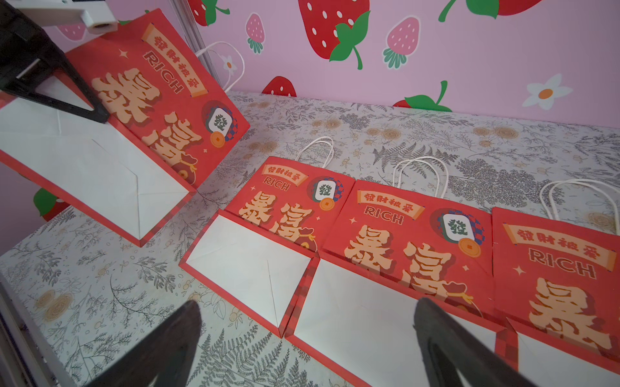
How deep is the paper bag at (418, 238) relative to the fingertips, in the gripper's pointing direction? Roughly 19.0 cm ahead of the tips.
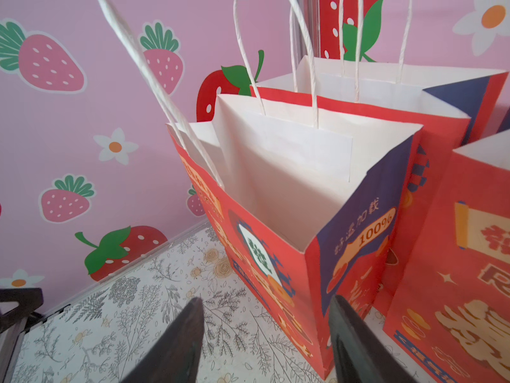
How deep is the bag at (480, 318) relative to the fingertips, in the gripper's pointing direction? Roughly 3.5 cm ahead of the tips.
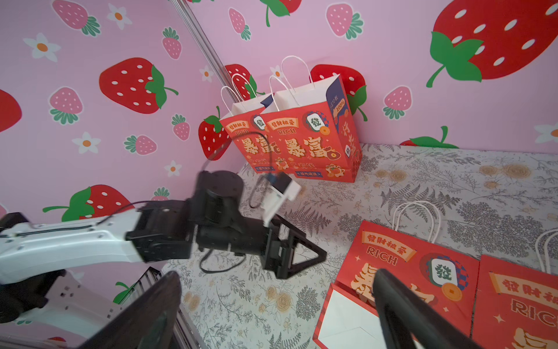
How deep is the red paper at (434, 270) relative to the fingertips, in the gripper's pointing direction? Roughly 19.5 cm ahead of the tips.
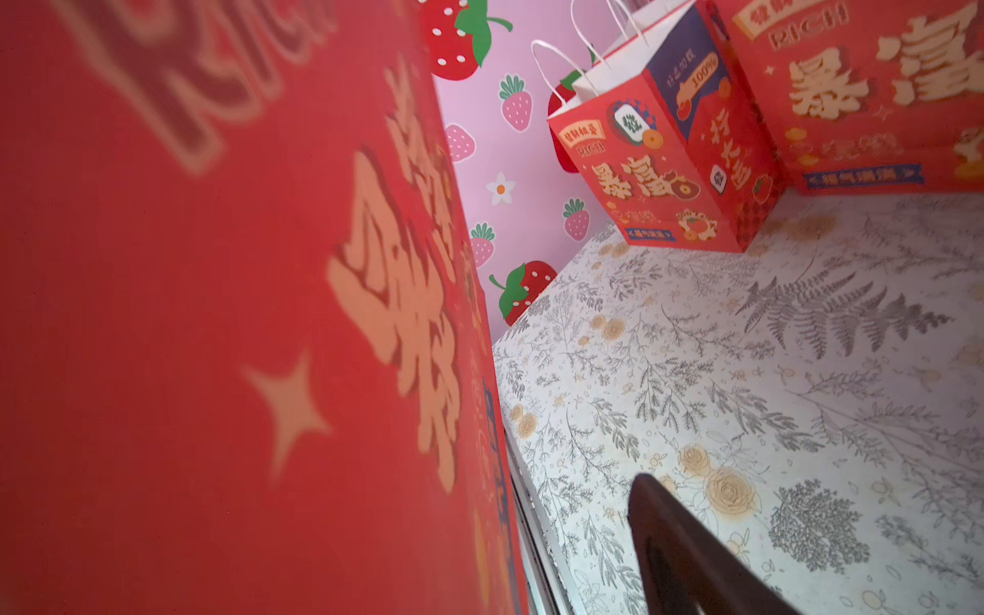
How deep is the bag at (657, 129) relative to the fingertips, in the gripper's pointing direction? Roughly 37.9 cm ahead of the tips.
